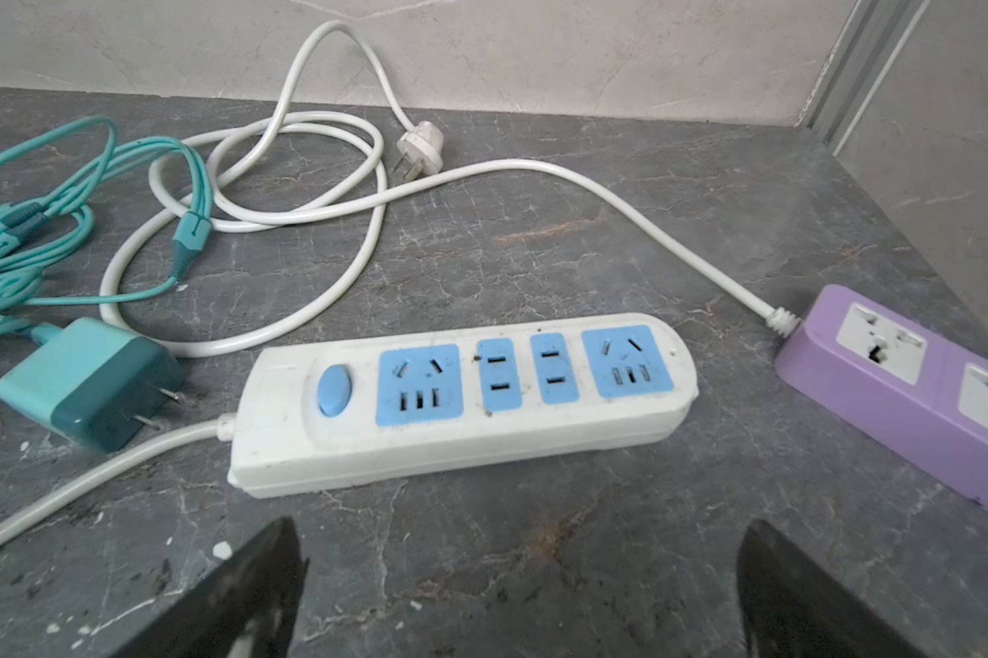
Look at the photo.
Question: Would pushing the teal charger plug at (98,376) to the right, as seen from the camera, move it toward the power strip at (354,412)?
Answer: Yes.

Question: Suppose a hand presses on the camera-view right side of the teal charger plug and shoves it sideways; will the teal charger plug go away from the gripper or toward the gripper?
Answer: Away from the gripper.

Question: To open up the sideways distance to the power strip, should the arm shift left or right as seen by the wrist camera?
Answer: Right.

